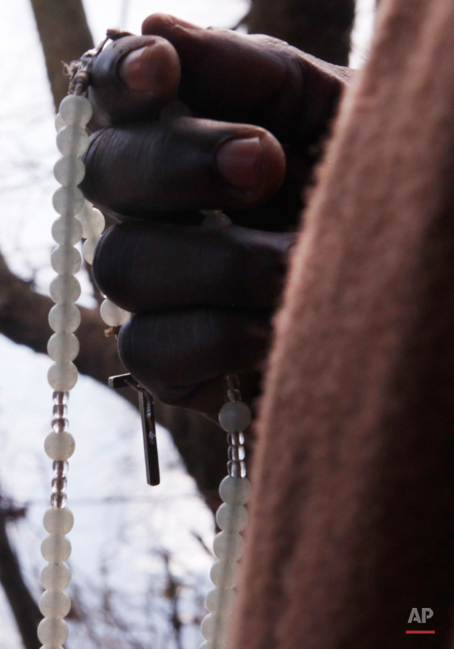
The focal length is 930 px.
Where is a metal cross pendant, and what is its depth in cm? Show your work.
Position in the image: (145, 423)
Edge pixels: (128, 374), (158, 484)
Size in pixels = √((158 - 128)² + (484 - 374)²) = 114 px
True size ≈ 2.7 cm
Distance = focal length · true size / size in pixels = 930 · 2.7 / 114 = 22.0 cm
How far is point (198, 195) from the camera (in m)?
0.19
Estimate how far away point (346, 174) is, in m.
0.12
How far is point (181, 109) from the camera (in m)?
0.20
